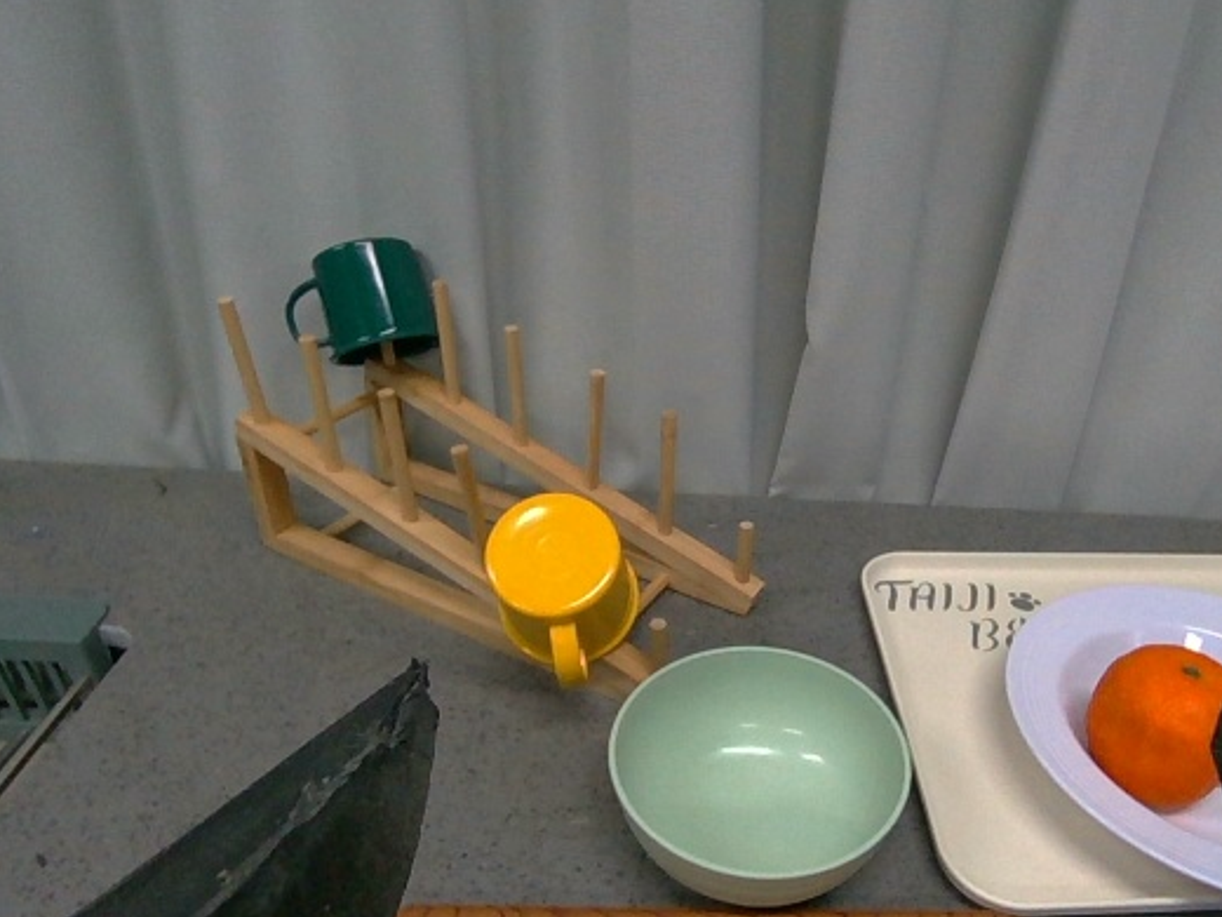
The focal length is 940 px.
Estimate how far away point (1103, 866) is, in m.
0.446
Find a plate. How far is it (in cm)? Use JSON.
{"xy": [1077, 633], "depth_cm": 55.5}
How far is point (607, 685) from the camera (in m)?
0.526
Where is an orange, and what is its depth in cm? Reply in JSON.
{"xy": [1157, 704], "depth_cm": 44.9}
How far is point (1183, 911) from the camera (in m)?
0.427
